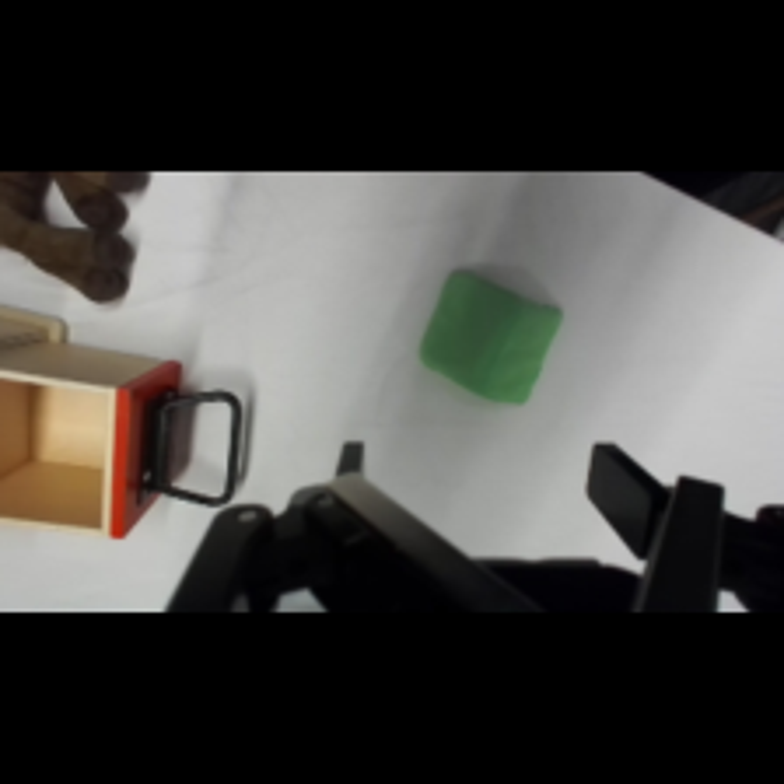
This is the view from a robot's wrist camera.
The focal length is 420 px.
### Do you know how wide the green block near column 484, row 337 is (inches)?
3.6 in, roughly.

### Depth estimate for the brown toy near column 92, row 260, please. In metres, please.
Maybe 0.313 m.

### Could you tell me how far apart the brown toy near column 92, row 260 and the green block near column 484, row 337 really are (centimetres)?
It's about 29.5 cm.

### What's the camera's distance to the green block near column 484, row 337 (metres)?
Depth: 0.312 m.

